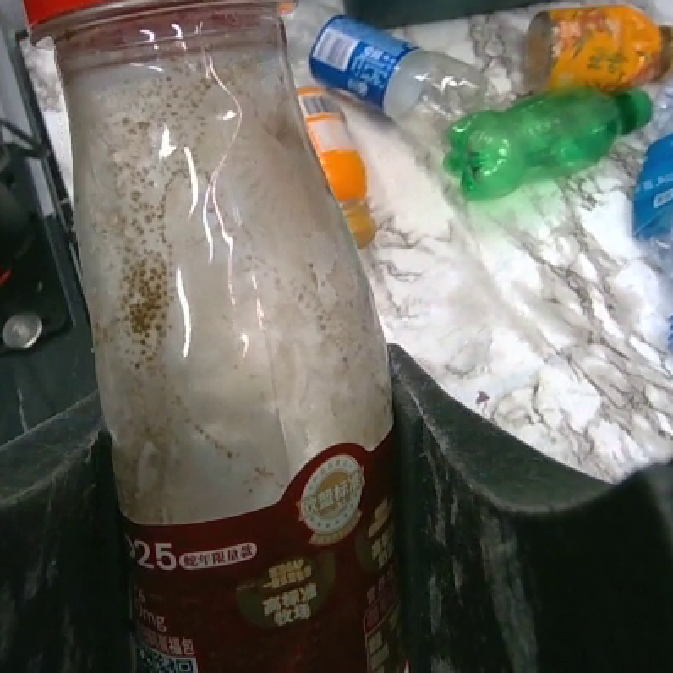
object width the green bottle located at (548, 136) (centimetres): 5.9
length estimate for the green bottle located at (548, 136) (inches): 6.4
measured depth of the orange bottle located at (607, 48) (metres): 0.480
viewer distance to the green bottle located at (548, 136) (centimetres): 44.2
